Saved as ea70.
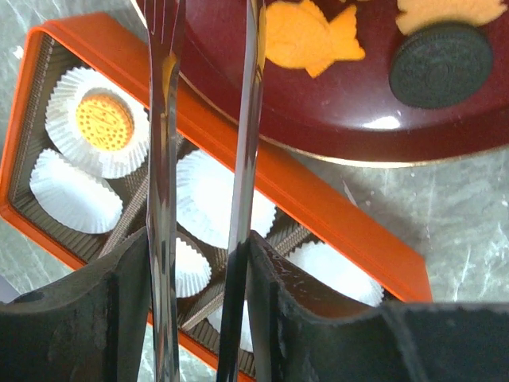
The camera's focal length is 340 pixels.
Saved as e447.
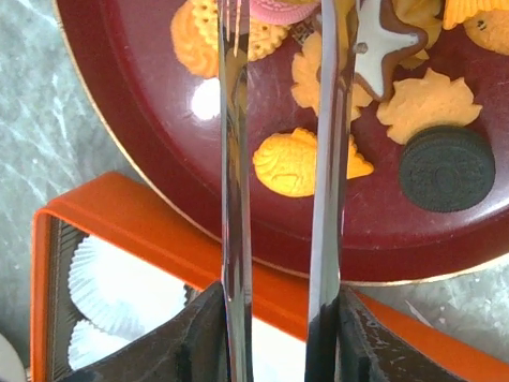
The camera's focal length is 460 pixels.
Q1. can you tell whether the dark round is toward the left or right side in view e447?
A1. right

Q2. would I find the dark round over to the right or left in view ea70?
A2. right

